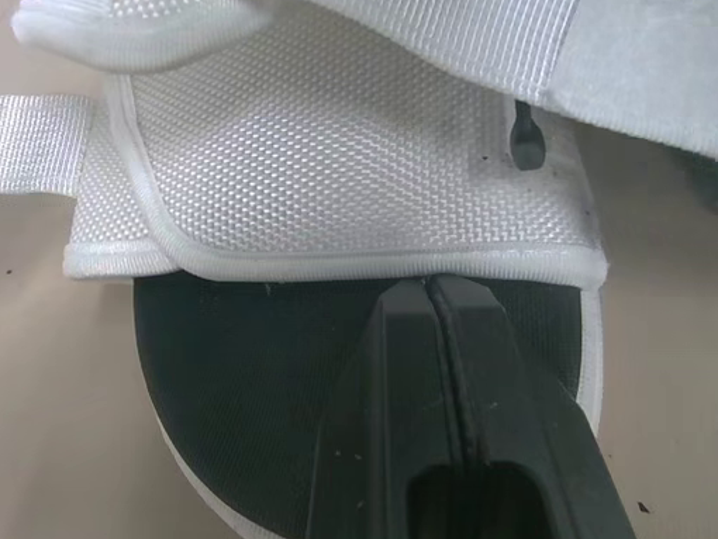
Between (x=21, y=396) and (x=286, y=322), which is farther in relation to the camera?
(x=21, y=396)

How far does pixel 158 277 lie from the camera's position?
118 mm

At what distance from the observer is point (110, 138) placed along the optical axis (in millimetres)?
123

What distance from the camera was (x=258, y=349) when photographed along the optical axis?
4.10 inches

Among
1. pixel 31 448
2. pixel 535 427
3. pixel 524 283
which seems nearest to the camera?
pixel 535 427

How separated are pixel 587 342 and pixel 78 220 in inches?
4.43

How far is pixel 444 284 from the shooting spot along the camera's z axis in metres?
0.080

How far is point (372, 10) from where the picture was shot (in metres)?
0.078

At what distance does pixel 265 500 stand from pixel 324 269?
41 millimetres

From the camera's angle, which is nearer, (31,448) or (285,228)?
(285,228)

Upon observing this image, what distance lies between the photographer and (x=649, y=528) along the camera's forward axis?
0.271 ft

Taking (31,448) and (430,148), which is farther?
(31,448)

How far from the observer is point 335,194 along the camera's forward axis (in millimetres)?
97

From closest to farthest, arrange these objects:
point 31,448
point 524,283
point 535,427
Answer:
point 535,427 → point 524,283 → point 31,448

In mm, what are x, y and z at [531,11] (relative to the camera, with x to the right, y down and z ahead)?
(24, -36, 77)

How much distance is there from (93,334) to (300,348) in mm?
66

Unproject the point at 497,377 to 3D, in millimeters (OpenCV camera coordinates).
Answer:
(16, 12, 62)

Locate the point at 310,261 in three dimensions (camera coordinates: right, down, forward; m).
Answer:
(-0.008, -0.001, 0.096)

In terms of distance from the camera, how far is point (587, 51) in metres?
0.076

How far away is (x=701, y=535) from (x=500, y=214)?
5.8 cm

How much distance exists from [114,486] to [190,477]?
0.020 meters

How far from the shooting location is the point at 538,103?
0.077 metres
